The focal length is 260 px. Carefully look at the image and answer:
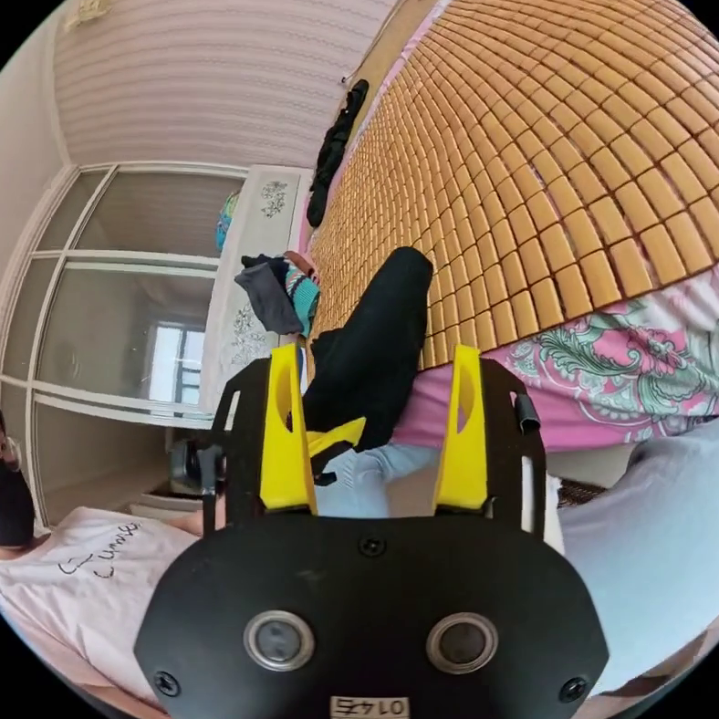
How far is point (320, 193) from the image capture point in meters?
0.98

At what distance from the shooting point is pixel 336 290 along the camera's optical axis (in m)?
0.70

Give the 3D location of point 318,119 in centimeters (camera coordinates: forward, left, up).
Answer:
(121.0, 29.4, 154.4)

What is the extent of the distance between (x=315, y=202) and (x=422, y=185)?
2.879 ft

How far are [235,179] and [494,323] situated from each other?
2.18 m

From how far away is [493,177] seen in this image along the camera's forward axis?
0.19 metres

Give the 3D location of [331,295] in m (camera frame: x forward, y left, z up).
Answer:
(0.742, 0.084, 0.189)

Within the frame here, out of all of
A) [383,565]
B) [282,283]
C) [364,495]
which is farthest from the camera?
[282,283]

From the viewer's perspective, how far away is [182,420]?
1157mm

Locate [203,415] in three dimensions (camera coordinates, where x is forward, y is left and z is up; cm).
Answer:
(119.4, 81.3, -29.9)

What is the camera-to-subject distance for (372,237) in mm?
488

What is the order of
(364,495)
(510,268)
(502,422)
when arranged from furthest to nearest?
(364,495), (510,268), (502,422)

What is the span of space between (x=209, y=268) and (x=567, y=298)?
66.81 inches

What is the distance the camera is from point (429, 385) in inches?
11.30

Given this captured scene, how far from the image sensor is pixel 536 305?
16.3cm

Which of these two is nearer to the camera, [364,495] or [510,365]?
[510,365]

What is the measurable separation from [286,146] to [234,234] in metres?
0.77

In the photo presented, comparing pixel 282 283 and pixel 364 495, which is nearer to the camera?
pixel 364 495

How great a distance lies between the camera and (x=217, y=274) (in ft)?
4.19

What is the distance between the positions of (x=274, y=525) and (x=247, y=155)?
86.52 inches

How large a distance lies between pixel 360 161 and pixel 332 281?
0.37m

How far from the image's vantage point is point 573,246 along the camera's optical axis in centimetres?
12.9

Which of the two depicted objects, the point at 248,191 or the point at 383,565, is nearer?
the point at 383,565
